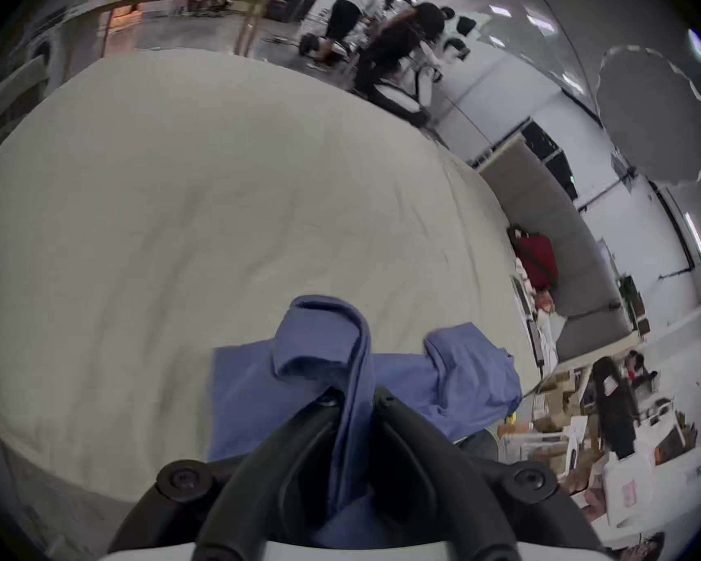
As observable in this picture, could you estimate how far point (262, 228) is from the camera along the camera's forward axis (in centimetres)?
27.7

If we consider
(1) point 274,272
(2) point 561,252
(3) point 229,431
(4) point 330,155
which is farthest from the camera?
(2) point 561,252

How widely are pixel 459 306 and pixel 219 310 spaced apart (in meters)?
0.399

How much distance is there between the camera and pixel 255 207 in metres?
0.284

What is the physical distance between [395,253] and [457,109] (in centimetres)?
336.7

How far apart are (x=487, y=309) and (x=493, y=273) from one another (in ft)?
0.547

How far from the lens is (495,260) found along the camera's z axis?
63.7cm

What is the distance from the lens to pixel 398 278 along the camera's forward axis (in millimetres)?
359

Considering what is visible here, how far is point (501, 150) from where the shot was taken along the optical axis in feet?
3.286

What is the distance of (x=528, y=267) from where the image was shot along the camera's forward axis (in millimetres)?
732

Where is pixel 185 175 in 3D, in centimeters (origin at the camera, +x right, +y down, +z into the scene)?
(-22.8, -14.5, 24.9)

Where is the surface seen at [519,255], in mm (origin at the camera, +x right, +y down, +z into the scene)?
(682, -103, 780)

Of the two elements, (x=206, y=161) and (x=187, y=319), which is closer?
(x=187, y=319)

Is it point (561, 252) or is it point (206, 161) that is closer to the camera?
point (206, 161)

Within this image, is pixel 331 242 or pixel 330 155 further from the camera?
pixel 330 155

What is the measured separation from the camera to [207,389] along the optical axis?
0.170 meters

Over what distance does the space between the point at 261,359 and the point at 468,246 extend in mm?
557

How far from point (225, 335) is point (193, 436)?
0.339ft

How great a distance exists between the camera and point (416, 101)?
1946 mm

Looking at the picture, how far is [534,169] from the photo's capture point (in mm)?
825

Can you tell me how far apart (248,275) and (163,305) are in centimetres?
9.8

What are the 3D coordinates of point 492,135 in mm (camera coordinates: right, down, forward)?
(1643, -1714, 2052)

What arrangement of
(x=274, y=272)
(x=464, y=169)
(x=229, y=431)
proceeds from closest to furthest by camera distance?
(x=229, y=431)
(x=274, y=272)
(x=464, y=169)
